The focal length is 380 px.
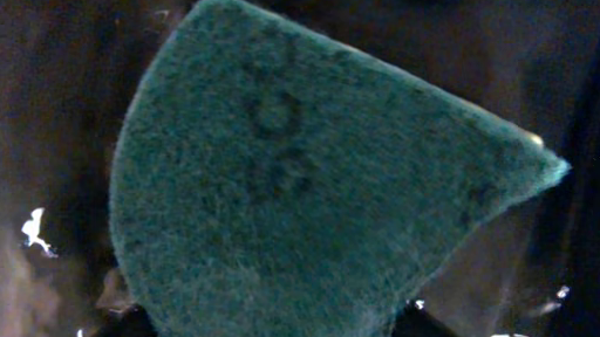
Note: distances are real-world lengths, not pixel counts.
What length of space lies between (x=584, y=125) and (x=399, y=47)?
5.3 centimetres

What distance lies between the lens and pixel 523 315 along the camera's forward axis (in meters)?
0.114

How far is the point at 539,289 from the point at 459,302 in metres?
0.024

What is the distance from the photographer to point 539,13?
89 millimetres

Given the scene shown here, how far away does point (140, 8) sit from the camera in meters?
0.077

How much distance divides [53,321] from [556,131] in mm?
136

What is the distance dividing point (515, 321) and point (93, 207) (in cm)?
12.1

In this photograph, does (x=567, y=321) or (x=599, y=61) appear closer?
(x=599, y=61)

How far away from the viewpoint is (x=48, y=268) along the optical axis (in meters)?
0.088

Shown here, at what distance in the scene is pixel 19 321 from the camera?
9.1 cm

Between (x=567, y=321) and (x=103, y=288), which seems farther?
(x=567, y=321)

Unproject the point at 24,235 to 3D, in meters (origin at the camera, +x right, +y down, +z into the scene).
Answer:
(-0.065, 0.016, 0.085)

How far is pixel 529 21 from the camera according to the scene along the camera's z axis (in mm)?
89

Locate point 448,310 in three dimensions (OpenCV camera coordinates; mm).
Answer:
(42, 41, 110)

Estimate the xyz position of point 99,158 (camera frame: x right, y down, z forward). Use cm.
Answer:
(-4.5, -0.2, 8.3)

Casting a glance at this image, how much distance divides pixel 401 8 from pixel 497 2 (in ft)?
0.072

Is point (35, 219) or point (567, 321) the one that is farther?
point (567, 321)

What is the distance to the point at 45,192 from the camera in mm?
83

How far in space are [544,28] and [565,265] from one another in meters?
0.066

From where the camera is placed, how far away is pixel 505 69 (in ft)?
0.300

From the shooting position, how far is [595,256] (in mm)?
112
